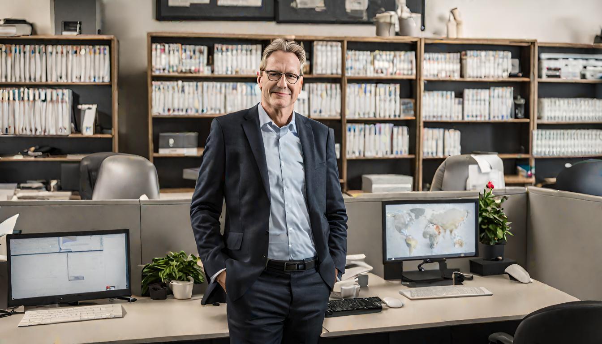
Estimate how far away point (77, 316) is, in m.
2.00
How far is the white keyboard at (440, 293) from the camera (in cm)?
230.1
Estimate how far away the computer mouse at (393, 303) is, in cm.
215.4
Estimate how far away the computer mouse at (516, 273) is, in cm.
251.6
